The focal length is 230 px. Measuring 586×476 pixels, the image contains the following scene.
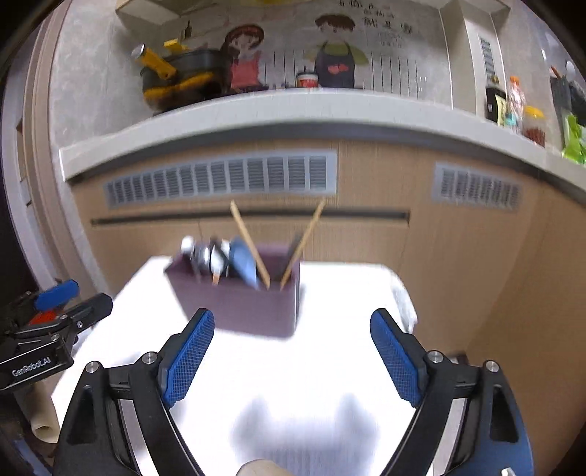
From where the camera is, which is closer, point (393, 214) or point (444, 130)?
point (444, 130)

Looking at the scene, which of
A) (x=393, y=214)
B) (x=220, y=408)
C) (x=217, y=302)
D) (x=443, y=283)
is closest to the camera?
(x=220, y=408)

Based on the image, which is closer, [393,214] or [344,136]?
[344,136]

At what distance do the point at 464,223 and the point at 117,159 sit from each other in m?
0.824

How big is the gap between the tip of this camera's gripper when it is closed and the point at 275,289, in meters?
0.127

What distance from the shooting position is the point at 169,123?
1.093 feet

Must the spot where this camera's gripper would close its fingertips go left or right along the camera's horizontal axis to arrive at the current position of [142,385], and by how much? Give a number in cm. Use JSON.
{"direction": "left", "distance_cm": 5.4}

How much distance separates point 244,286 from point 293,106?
0.281m

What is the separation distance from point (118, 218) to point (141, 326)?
0.356 m

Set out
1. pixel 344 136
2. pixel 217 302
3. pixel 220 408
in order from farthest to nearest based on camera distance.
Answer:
pixel 344 136 > pixel 217 302 > pixel 220 408

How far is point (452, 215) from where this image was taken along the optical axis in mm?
381

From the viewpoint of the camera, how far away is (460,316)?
0.514m

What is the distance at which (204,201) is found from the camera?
0.434 m

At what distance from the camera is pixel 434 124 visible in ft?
0.930

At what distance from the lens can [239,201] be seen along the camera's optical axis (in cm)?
42.7

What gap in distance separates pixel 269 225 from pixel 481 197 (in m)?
0.468

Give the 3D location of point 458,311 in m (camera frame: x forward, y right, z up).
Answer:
(0.506, 0.484, -0.183)

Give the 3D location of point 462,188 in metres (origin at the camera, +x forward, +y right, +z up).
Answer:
(0.350, 0.345, 0.121)

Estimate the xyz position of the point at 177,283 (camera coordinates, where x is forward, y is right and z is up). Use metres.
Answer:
(0.278, -0.157, -0.049)

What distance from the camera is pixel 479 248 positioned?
1.326 ft

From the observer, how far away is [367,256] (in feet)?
1.488

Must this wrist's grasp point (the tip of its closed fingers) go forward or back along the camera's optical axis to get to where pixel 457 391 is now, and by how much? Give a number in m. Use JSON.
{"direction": "back", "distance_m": 0.075}

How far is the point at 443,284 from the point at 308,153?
443 mm

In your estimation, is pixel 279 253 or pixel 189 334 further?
pixel 279 253

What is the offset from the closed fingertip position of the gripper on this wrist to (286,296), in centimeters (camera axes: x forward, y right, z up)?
(13.0, -0.7, -1.9)

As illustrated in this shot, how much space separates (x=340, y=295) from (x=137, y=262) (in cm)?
56.4

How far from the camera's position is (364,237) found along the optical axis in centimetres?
43.3
